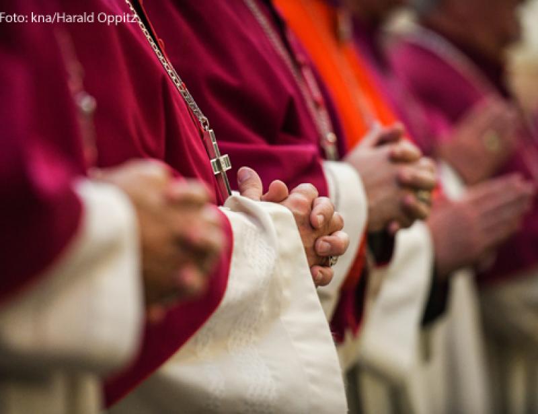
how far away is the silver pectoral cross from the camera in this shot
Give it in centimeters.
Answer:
112.3
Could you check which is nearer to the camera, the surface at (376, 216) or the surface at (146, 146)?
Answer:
surface at (146, 146)
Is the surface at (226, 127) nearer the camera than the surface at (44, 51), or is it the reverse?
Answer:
surface at (44, 51)
